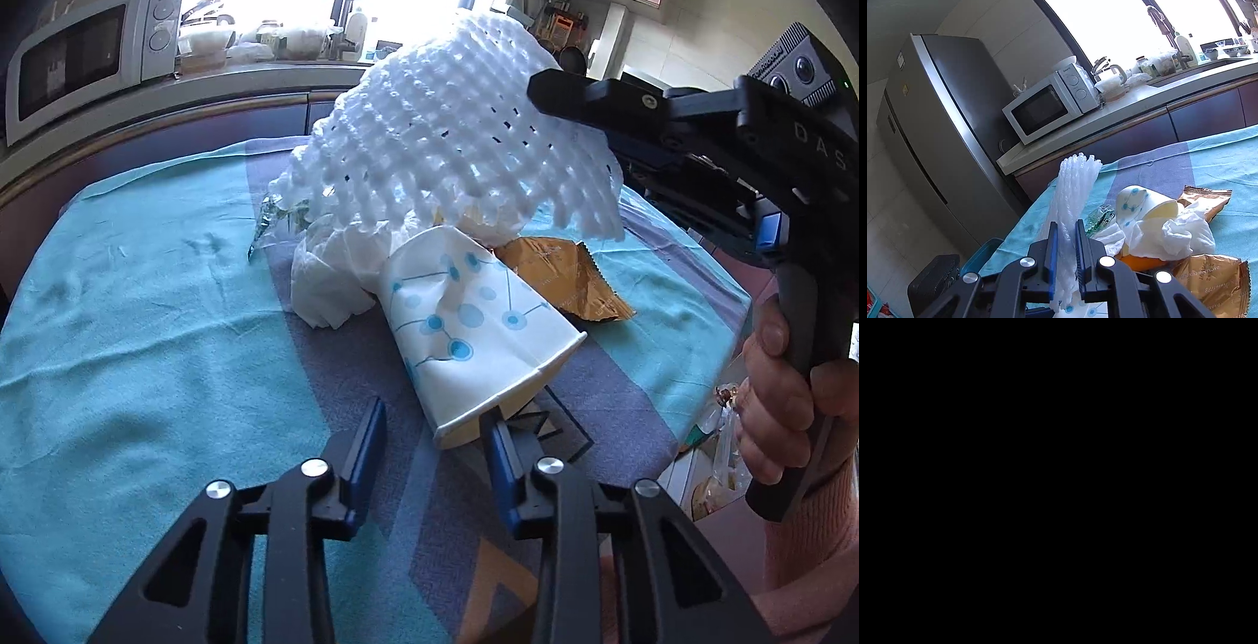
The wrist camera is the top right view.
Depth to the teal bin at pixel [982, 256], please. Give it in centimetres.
52.6
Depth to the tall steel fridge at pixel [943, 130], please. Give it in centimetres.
73.6
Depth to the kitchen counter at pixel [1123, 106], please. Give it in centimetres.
61.1
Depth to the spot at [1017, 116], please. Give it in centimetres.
95.0
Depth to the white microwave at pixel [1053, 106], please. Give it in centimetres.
86.7
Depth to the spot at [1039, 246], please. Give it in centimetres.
8.9
